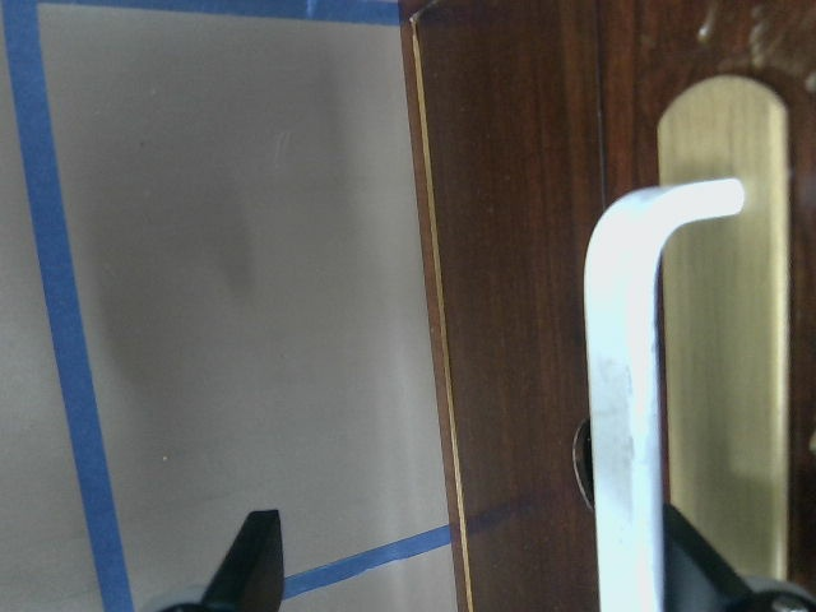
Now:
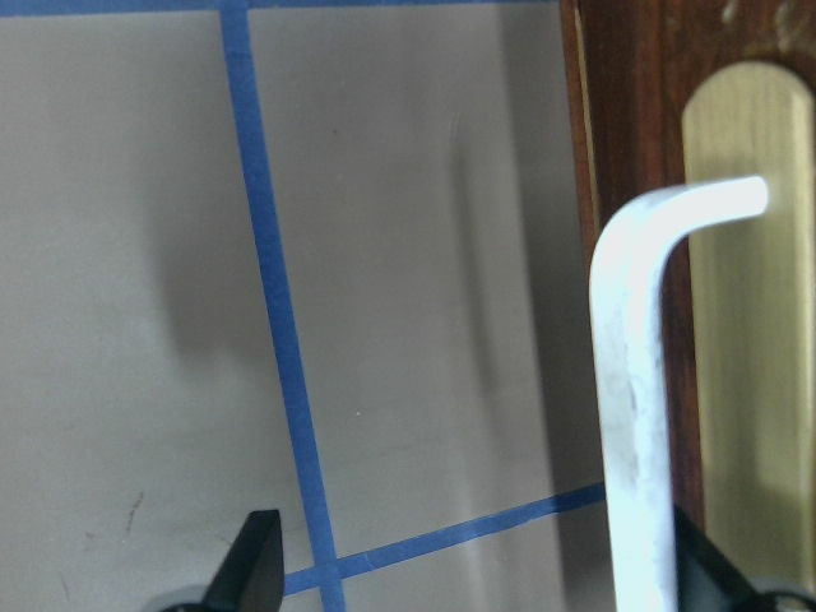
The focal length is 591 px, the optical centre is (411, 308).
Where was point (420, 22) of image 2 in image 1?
[245, 34]
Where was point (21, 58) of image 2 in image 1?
out of view
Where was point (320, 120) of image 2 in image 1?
[124, 130]
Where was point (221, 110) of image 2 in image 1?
out of view
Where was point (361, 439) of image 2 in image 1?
[168, 487]
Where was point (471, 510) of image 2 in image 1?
[299, 562]
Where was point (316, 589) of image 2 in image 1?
out of view
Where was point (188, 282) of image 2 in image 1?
out of view
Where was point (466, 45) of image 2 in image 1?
[297, 62]
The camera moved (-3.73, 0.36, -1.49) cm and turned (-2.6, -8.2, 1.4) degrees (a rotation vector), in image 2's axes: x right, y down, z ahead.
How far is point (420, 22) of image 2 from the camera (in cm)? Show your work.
Same point in image 1: (245, 34)
Lens distortion: small
With the camera's turn undone = (245, 34) rotated by (2.6, 8.2, -1.4) degrees = (324, 13)
Shift in x = 324 - 420 = -96 px
Pixels from centre = 324 - 411 = -87 px
Depth = (focal length * move right - pixels from centre * move ahead) / shift = (591 * (-3.73) - (-87) * (-1.49)) / (-96) = (-2204.43 - 129.63) / (-96) = -2334.06 / (-96) = 24.3 cm
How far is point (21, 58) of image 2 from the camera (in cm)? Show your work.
Same point in image 1: out of view, so can't triangulate
Depth by eye ≈ 20.5 cm
